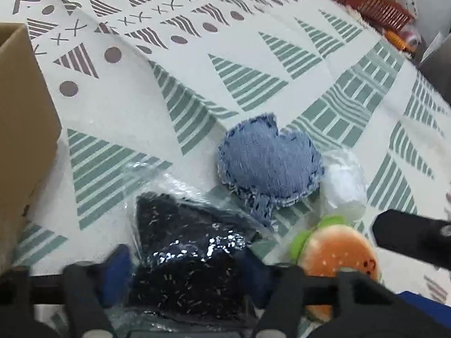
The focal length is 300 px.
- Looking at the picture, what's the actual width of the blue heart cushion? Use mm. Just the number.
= 55
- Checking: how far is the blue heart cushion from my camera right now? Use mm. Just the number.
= 157
